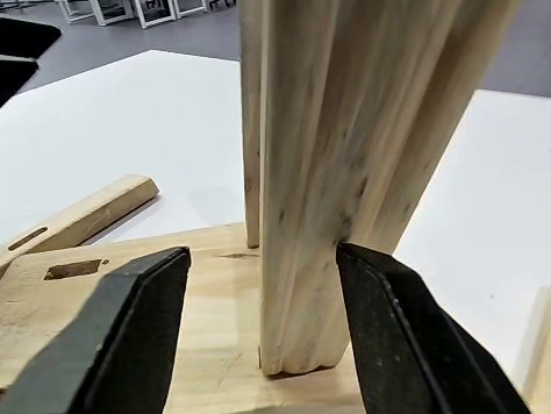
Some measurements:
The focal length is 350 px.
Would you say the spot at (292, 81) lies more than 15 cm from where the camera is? No.
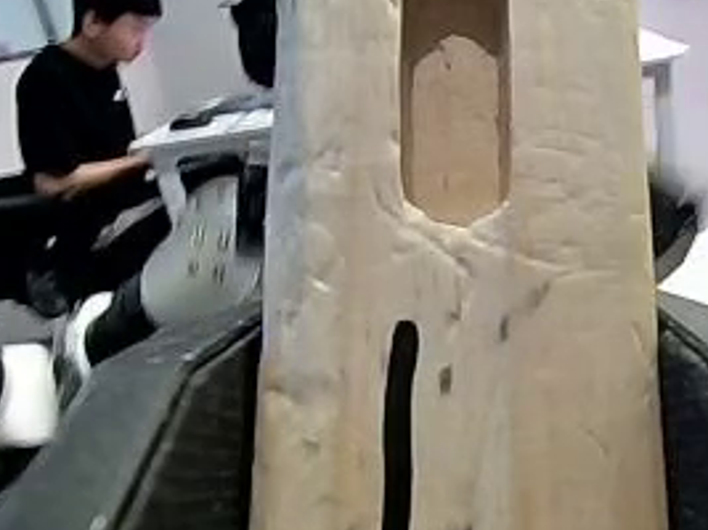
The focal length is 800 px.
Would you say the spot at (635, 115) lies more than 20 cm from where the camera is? No.
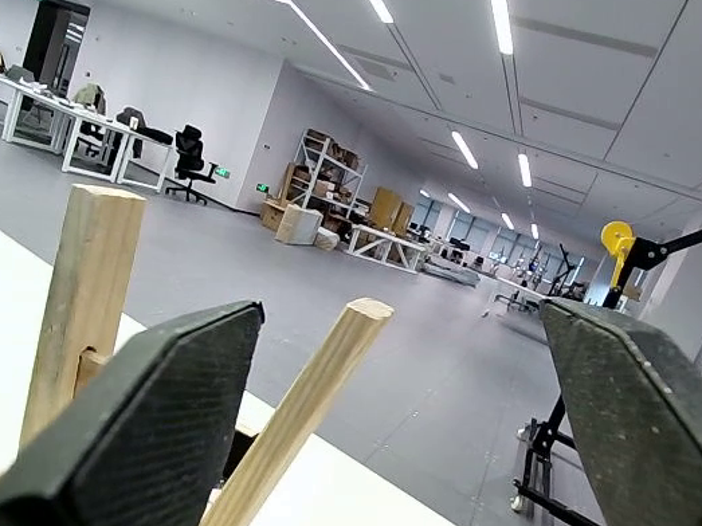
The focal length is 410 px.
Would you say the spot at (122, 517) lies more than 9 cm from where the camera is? No.
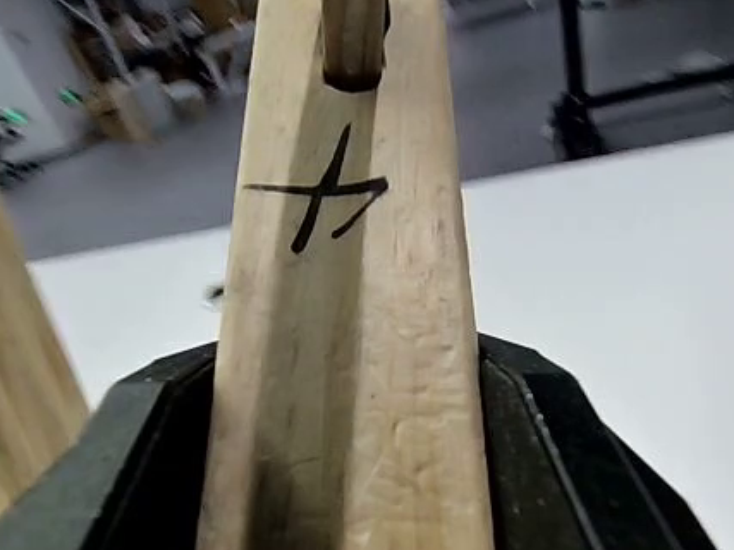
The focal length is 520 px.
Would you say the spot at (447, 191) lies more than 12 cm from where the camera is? No.
